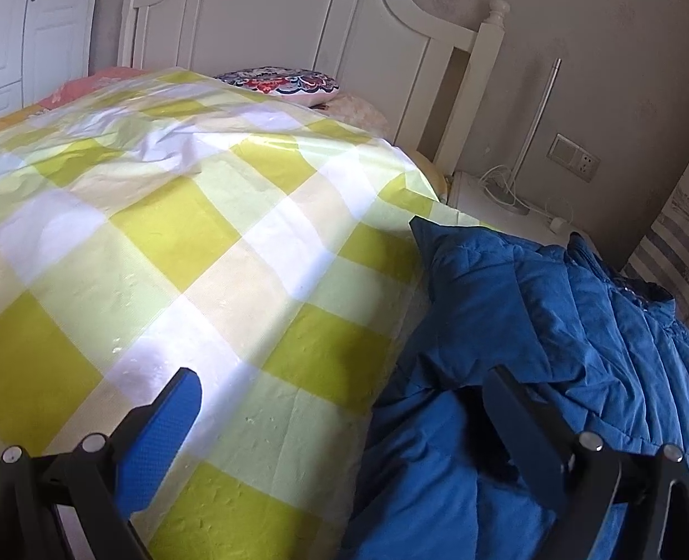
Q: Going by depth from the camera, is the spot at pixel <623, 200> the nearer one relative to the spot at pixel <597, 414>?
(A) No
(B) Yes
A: A
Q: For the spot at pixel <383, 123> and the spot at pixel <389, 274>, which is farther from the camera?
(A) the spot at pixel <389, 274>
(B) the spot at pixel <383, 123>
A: B
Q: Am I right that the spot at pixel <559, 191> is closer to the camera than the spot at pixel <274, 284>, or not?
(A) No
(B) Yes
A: A
